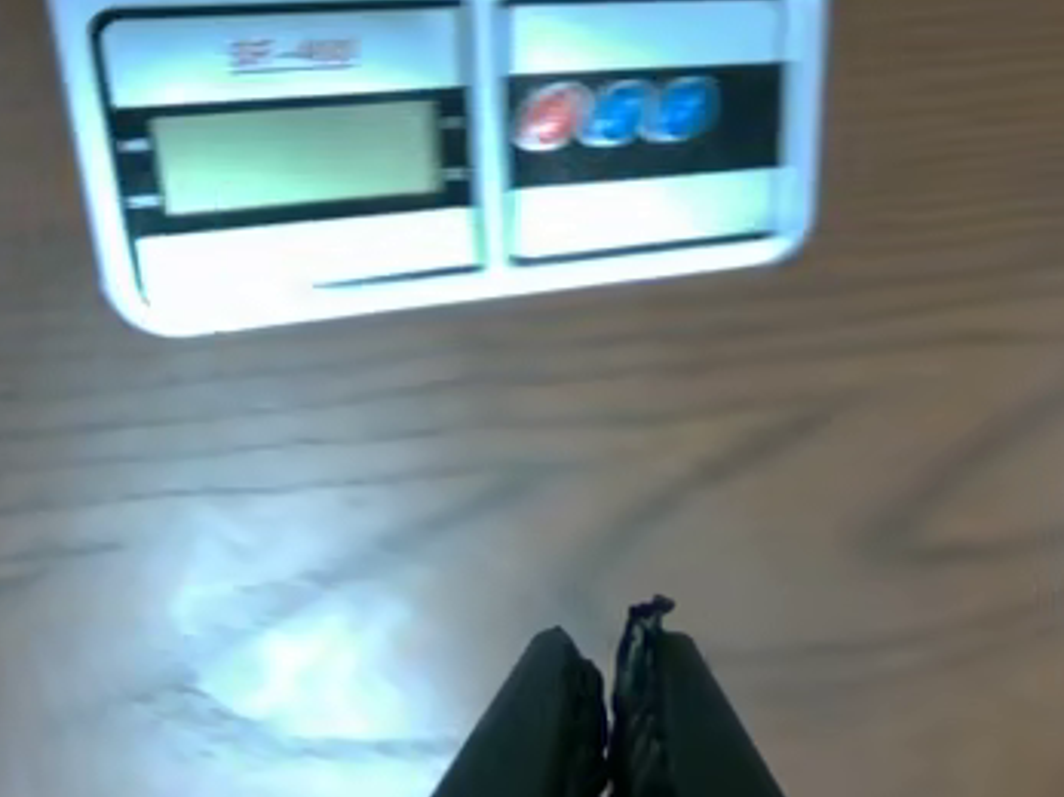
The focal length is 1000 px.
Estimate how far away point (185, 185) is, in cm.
18.5
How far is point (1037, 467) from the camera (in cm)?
30.0
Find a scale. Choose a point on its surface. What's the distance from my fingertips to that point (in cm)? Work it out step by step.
Where the fingertips would meet: pixel (605, 694), depth ≈ 9.5 cm
Scale: pixel (440, 7), depth ≈ 19.1 cm
Forward = object depth - fingertip depth = 19.1 - 9.5 = 9.6 cm
Right of the fingertips ≈ -3.3 cm
Down from the fingertips ≈ -9.8 cm
Distance = √(forward² + right² + down²) = √(9.6² + (-3.3)² + (-9.8)²) = 14.1 cm
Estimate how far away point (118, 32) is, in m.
0.173
